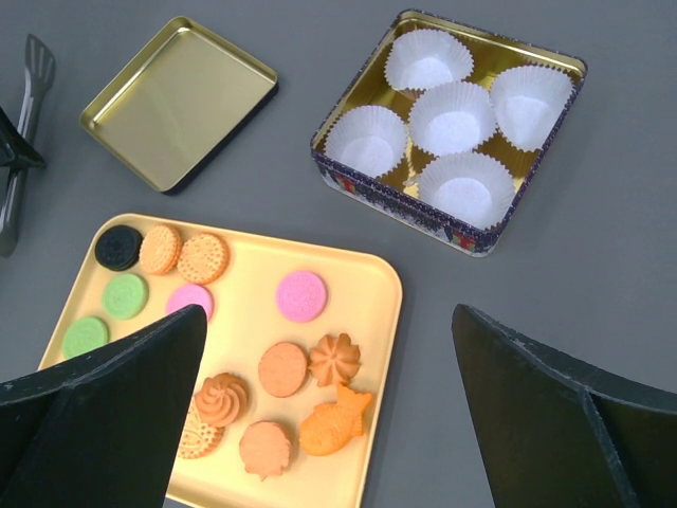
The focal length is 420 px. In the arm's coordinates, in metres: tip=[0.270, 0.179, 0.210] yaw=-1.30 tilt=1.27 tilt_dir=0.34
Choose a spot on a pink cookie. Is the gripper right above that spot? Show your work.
Pink cookie: pixel (302, 291)
Going straight down, the gripper lands at: (378, 374)
Offset right in the image ≈ -0.063 m
Offset up in the image ≈ 0.069 m
Image right, in the arm's axes = (cos(yaw), sin(yaw)) = (cos(-1.30), sin(-1.30)) = (0.267, -0.964)
Image up, in the arm's axes = (-sin(yaw), cos(yaw)) = (0.964, 0.267)
Move = offset right × image right + offset up × image up = -0.063 × (0.267, -0.964) + 0.069 × (0.964, 0.267) = (0.050, 0.079) m
New position = tip + move = (0.270, 0.179) + (0.050, 0.079) = (0.320, 0.258) m
Distance to move = √(0.050² + 0.079²) = 0.093 m
Lined up (within 0.02 m)? 0.093 ≥ 0.02, so no
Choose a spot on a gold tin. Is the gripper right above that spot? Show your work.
Gold tin: pixel (191, 87)
Going straight down, the gripper lands at: (378, 374)
Offset right in the image ≈ -0.197 m
Offset up in the image ≈ 0.313 m
Image right, in the arm's axes = (cos(yaw), sin(yaw)) = (cos(-1.30), sin(-1.30)) = (0.267, -0.964)
Image up, in the arm's axes = (-sin(yaw), cos(yaw)) = (0.964, 0.267)
Move = offset right × image right + offset up × image up = -0.197 × (0.267, -0.964) + 0.313 × (0.964, 0.267) = (0.249, 0.273) m
New position = tip + move = (0.270, 0.179) + (0.249, 0.273) = (0.519, 0.452) m
Distance to move = √(0.249² + 0.273²) = 0.369 m
Lined up (within 0.02 m)? 0.369 ≥ 0.02, so no
